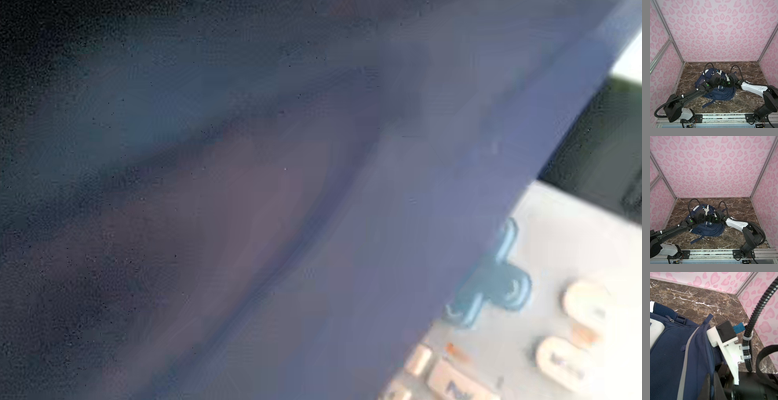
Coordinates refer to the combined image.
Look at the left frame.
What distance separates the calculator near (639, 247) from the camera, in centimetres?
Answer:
8 cm.
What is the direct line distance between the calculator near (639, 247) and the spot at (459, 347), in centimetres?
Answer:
4 cm.
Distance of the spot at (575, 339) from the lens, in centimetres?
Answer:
8 cm.
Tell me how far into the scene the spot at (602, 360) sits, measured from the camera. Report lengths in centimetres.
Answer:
8 cm.
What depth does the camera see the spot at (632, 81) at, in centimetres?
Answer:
9 cm.
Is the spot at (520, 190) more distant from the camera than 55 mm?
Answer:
Yep.
